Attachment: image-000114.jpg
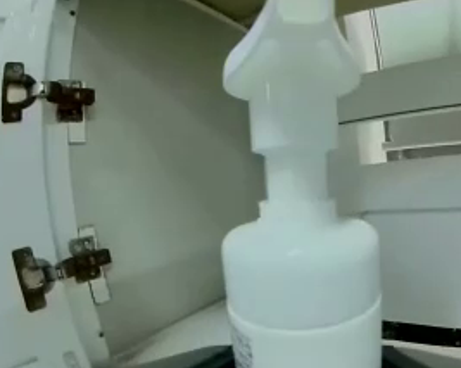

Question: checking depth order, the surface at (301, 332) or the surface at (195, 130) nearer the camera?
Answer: The surface at (301, 332) is nearer the lens.

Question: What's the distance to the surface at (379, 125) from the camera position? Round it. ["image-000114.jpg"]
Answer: The surface at (379, 125) sits about 52 cm away.

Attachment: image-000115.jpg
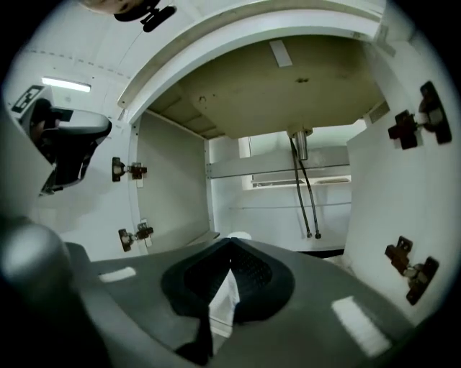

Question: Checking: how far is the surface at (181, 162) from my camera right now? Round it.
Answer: 43 cm.

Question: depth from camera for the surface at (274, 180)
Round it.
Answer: Roughly 63 cm from the viewpoint.

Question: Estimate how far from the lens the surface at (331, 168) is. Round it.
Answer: The surface at (331, 168) sits about 37 cm away.

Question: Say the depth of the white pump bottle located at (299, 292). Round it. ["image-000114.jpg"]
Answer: 6 cm or so.

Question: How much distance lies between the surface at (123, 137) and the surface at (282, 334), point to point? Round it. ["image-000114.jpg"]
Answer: It's about 34 cm.

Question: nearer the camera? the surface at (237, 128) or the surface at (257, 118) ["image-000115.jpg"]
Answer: The surface at (257, 118) is closer.

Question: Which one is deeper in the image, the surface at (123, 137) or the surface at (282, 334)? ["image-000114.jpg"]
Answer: It's the surface at (123, 137).

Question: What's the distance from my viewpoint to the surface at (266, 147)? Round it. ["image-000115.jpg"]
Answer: 66 cm from the camera.

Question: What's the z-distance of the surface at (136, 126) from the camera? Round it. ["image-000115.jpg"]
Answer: Somewhere near 25 cm.

